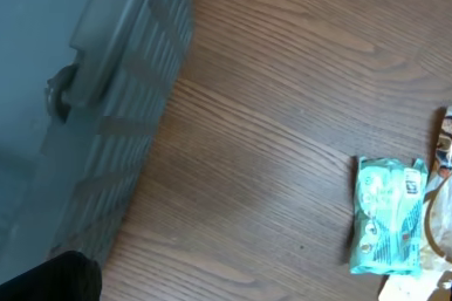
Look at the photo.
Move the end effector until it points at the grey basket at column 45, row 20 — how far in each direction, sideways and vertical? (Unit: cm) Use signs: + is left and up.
22.9, 1.4

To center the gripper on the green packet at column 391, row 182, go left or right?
right

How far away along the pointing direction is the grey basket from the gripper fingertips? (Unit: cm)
32.3

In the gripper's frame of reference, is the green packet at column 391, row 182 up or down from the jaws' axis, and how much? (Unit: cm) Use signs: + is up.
-13.8

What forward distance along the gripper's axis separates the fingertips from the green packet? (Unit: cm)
26.2

